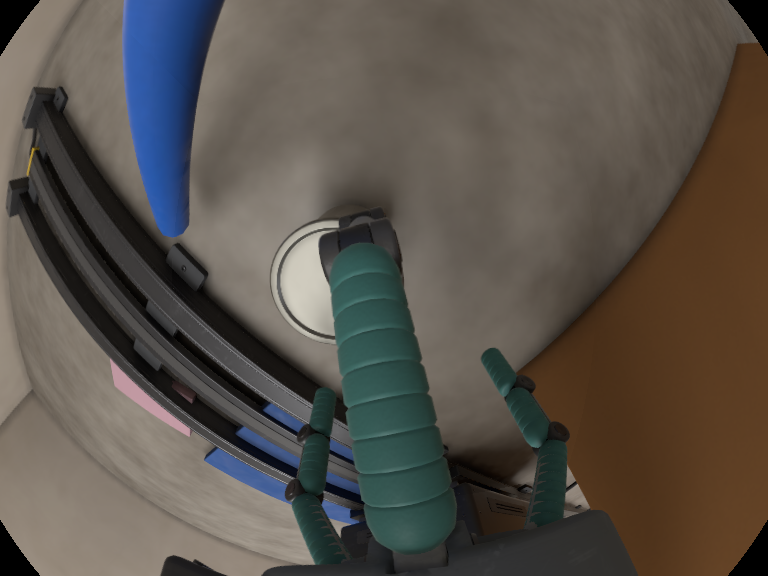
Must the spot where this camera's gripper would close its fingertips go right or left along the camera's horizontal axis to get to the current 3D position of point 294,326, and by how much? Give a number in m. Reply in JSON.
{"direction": "left", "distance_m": 0.068}

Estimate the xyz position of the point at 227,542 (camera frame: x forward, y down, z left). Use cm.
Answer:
(81.2, 137.7, 84.7)

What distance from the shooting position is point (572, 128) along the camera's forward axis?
0.23 meters

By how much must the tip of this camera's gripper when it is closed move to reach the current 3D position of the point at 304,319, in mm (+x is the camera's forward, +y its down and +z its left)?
(-2, -11, 61)

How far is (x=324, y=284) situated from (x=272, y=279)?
3.3 cm

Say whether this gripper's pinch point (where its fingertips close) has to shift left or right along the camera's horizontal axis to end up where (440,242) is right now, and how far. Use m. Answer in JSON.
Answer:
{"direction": "right", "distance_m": 0.051}

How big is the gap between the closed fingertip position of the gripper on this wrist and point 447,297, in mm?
145

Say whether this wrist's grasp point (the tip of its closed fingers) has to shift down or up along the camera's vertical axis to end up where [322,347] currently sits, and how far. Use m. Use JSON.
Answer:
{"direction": "down", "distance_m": 0.041}

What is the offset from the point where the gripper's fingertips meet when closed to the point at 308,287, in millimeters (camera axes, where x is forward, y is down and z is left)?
(-10, -32, 55)

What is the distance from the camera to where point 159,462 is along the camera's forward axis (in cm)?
46.7

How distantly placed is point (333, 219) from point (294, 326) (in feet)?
0.25

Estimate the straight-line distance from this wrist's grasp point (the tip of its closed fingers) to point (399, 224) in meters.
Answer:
0.14

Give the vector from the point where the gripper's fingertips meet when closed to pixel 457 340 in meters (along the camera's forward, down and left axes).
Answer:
(0.153, 0.034, -0.083)

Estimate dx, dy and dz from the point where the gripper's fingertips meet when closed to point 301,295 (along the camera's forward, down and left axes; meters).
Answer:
(-0.009, -0.027, 0.060)

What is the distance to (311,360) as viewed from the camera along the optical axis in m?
0.33

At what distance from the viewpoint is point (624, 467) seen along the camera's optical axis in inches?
5.83

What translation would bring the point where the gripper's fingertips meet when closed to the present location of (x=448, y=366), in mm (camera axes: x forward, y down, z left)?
(169, 72, -77)

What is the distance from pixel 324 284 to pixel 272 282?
33 millimetres

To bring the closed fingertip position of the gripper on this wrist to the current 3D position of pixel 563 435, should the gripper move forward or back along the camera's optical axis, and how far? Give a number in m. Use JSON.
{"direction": "back", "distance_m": 0.070}

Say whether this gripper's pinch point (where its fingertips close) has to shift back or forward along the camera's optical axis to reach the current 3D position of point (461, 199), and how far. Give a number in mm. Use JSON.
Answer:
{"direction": "forward", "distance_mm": 87}
